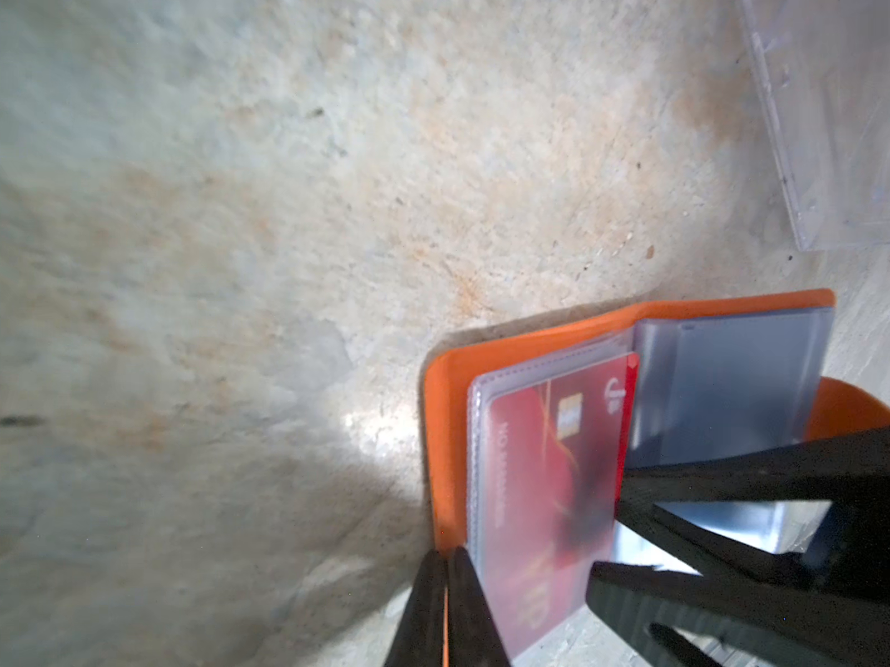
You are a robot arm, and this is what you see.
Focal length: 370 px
Question: Right or left — which way should the gripper go to line up with the red credit card @ (x=558, y=427)?
Answer: right

Question: In this image, which way should the gripper move vertically to get farther from the red credit card @ (x=558, y=427)? Answer up or down.
Answer: down

